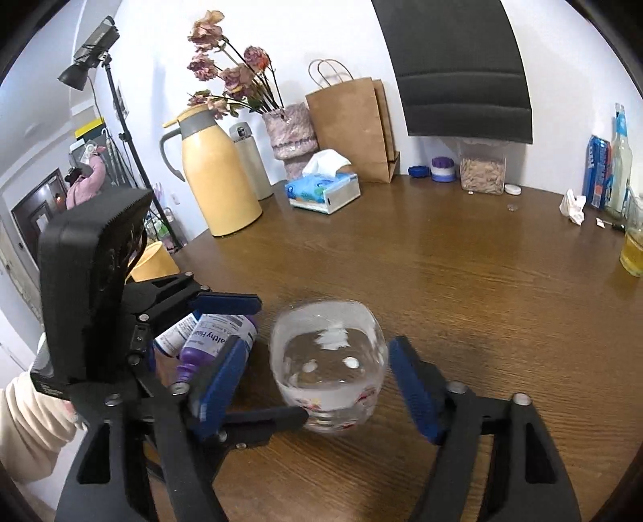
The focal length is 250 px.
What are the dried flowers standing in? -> A marbled vase
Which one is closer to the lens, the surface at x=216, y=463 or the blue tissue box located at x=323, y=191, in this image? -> the surface at x=216, y=463
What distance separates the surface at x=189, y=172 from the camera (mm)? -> 453mm
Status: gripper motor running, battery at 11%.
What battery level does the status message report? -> 11%
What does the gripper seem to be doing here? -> It seems to be reaching for the clear glass container between its jaws.
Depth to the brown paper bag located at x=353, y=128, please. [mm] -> 518mm
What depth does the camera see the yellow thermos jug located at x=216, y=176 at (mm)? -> 465mm
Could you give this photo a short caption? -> Gripper over a cluttered wooden table
